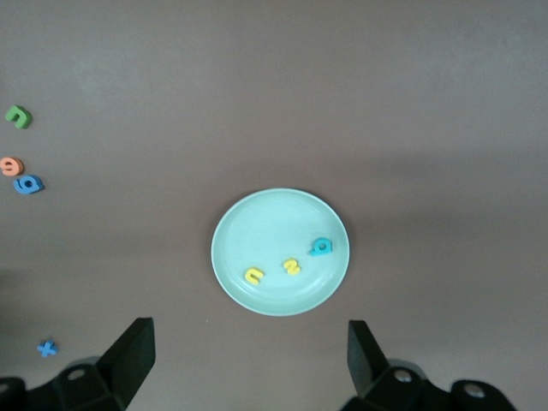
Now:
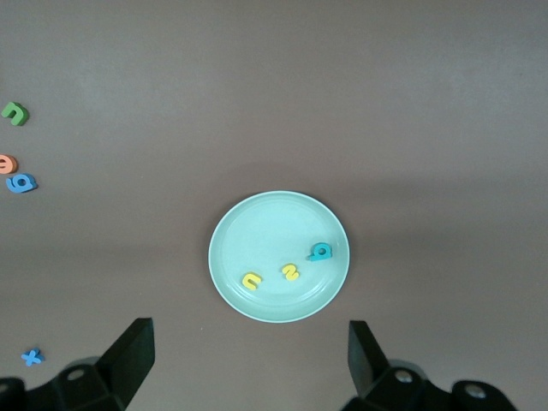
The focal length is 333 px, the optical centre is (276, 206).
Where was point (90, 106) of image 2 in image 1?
[91, 108]
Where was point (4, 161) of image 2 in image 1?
[11, 163]
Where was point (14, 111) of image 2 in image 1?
[17, 115]
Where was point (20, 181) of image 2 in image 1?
[26, 183]
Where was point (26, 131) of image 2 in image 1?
[29, 134]
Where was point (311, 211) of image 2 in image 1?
[311, 208]
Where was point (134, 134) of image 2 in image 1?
[135, 134]
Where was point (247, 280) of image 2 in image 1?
[249, 275]
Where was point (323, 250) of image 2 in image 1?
[323, 245]
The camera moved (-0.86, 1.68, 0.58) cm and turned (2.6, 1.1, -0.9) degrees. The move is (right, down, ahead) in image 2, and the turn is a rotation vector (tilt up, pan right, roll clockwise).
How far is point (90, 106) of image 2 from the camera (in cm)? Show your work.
In image 1: (91, 108)
Lens distortion: small
Without the rotation = (91, 108) rotated by (-2.6, -1.1, 0.9) degrees = (86, 120)
Disparity in y = 120 - 106 = 14 px
Pixels from centre = 120 - 206 = -86 px
Depth = (focal length * move down - pixels from centre * move ahead) / disparity = (333 * 1.68 - (-86) * 0.58) / 14 = (559.44 - (-49.88)) / 14 = 609.32 / 14 = 43.5 cm
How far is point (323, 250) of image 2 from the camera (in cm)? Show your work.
In image 1: (323, 245)
Lens distortion: small
Without the rotation = (323, 245) rotated by (-2.6, -1.1, 0.9) degrees = (316, 261)
Disparity in y = 261 - 250 = 11 px
Pixels from centre = 261 - 206 = 55 px
Depth = (focal length * move down - pixels from centre * move ahead) / disparity = (333 * 1.68 - 55 * 0.58) / 11 = (559.44 - 31.9) / 11 = 527.54 / 11 = 48.0 cm
